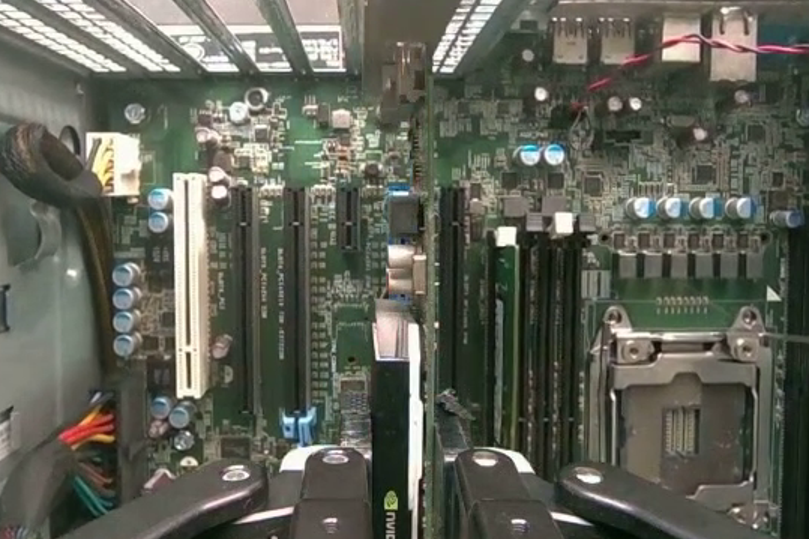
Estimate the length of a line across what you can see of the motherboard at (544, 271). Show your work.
True size ~ 27.3 cm
Opposite edges: (116, 236), (786, 291)
Size in pixels = sqrt((786 - 116)**2 + (291 - 236)**2) = 672 px
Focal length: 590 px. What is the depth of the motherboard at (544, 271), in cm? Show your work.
Distance from the camera = focal length * true size / size in pixels = 590 * 27.3 / 672 = 24.0 cm
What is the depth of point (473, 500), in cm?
9.3
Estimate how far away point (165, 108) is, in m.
0.234
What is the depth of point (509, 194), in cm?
23.7
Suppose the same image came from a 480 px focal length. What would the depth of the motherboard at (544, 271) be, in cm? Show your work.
Distance from the camera = focal length * true size / size in pixels = 480 * 27.3 / 672 = 19.5 cm
